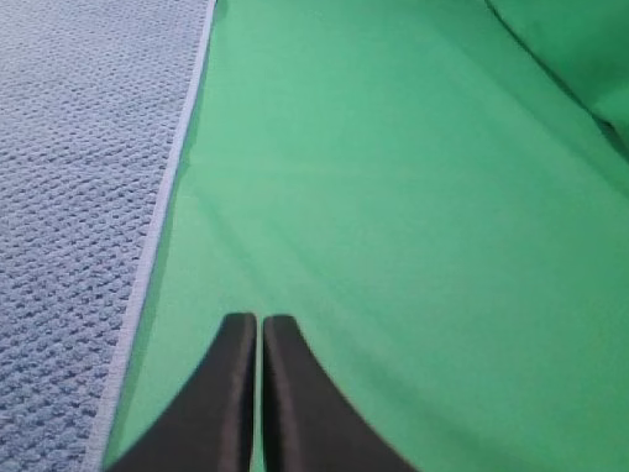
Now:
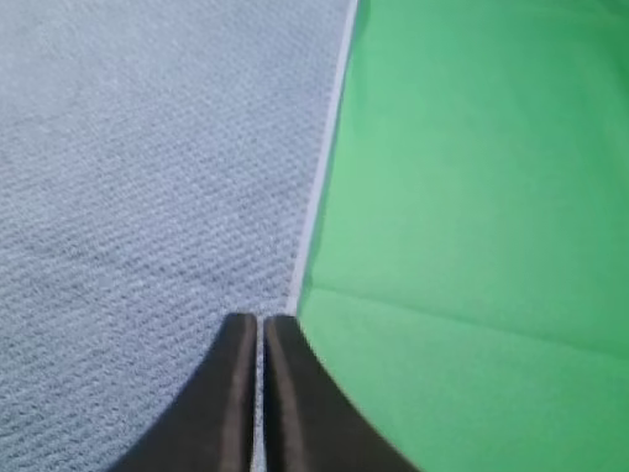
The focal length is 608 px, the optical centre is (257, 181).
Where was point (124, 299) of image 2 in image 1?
out of view
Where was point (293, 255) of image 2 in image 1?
[169, 141]
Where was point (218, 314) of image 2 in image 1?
[91, 183]
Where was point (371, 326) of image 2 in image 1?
[249, 184]
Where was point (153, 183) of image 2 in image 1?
[22, 104]
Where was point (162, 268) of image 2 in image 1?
[30, 158]
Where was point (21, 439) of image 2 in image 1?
out of view
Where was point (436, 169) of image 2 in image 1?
[298, 87]
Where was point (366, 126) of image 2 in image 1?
[232, 65]
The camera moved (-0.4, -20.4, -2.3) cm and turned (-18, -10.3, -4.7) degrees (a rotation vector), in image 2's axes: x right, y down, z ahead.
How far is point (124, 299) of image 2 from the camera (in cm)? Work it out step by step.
Same point in image 1: out of view, so can't triangulate
Estimated depth ≈ 39.4 cm
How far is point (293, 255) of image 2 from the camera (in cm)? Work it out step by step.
Same point in image 1: (169, 141)
Lens distortion: small
Without the rotation = (169, 141) rotated by (18, 10.3, 4.7) degrees = (289, -64)
Parallax in y = -64 - 255 = -319 px
Pixels from centre = -64 - 181 = -245 px
Depth = (focal length * move down - pixels from centre * move ahead) / parallax = (608 * (-20.4) - (-245) * (-2.3)) / (-319) = (-12403.2 - 563.5) / (-319) = -12966.7 / (-319) = 40.6 cm
